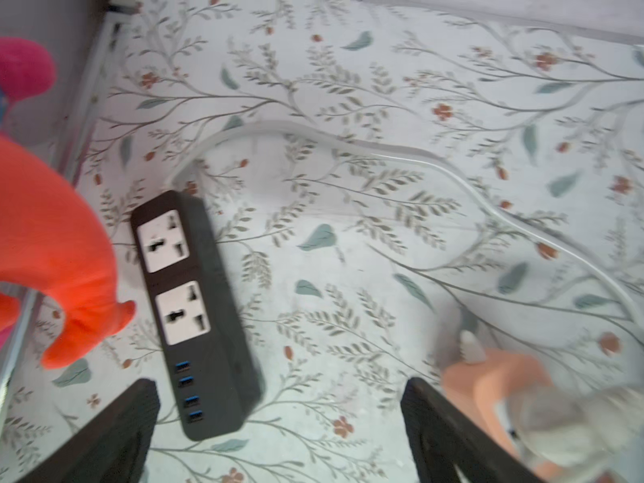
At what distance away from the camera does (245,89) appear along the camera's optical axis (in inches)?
8.94

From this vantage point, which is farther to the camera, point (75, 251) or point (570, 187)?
point (570, 187)

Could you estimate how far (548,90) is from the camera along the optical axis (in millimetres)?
235

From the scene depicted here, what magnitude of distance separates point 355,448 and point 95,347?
8.46 inches

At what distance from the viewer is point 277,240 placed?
0.21 meters

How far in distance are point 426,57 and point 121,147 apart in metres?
0.27

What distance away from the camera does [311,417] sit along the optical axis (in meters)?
0.20

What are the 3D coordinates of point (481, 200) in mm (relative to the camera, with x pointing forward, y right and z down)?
(222, 118, -29)

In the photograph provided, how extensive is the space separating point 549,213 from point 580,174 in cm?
3.6

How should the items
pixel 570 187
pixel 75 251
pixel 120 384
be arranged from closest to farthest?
pixel 75 251
pixel 120 384
pixel 570 187

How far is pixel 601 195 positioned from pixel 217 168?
29.2 cm

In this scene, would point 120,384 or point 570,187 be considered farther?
point 570,187

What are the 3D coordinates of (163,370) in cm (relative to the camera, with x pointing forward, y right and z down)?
(20.1, -12.6, 9.6)

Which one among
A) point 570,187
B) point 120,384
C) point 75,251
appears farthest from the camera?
point 570,187

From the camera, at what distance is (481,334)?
0.697 feet

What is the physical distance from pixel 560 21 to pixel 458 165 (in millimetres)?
138

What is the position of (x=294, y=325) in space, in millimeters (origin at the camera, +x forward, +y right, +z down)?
(208, -23, 60)

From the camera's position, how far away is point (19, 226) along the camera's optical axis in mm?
106

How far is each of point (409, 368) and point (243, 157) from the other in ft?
0.66

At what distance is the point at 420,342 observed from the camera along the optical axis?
210mm

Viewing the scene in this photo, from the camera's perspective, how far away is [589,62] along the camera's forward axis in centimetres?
23.9

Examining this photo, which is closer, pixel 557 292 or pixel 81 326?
pixel 81 326

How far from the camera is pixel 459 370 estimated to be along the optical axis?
0.19 metres
